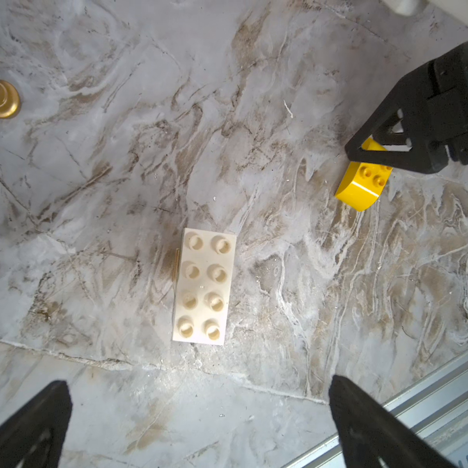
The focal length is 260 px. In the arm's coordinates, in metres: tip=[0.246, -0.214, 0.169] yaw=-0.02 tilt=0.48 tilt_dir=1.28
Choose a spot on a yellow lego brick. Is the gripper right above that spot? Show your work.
Yellow lego brick: pixel (366, 178)
Going straight down, the gripper lands at: (185, 334)
Offset right in the image: about 0.178 m
Offset up in the image: about 0.108 m
Image right, in the arm's axes = (cos(yaw), sin(yaw)) = (cos(-0.02), sin(-0.02)) = (1.000, -0.020)
Image up, in the arm's axes = (-sin(yaw), cos(yaw)) = (0.020, 1.000)
Move = offset right * image right + offset up * image up = 0.178 * (1.000, -0.020) + 0.108 * (0.020, 1.000) = (0.180, 0.104) m
New position = tip + move = (0.246, -0.214) + (0.180, 0.104) = (0.426, -0.110) m
Length of the move = sqrt(0.180^2 + 0.104^2) = 0.208 m
Lined up (within 0.02 m)? 0.208 >= 0.02, so no
